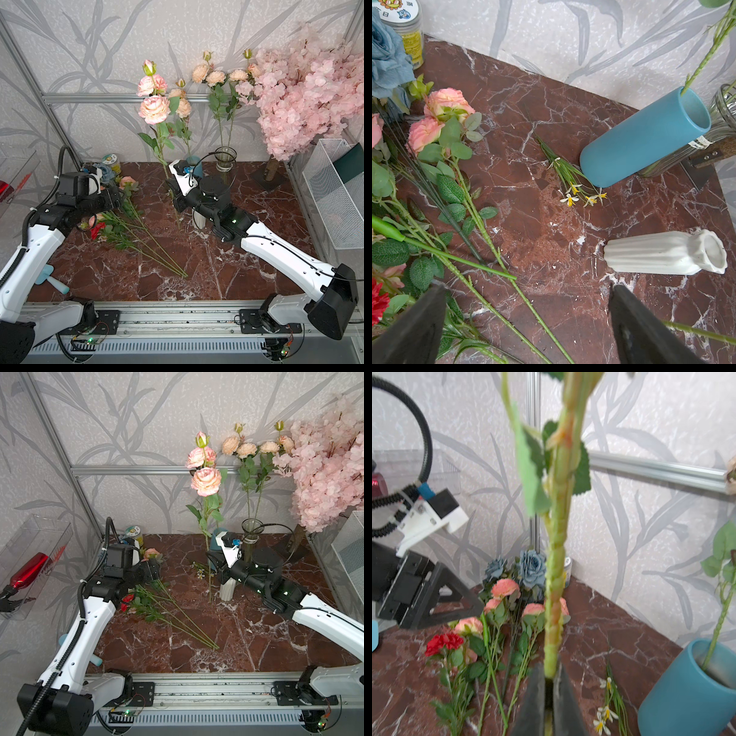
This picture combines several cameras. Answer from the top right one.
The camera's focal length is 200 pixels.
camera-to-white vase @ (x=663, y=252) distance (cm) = 33
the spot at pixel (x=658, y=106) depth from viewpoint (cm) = 33
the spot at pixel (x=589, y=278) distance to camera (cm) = 40
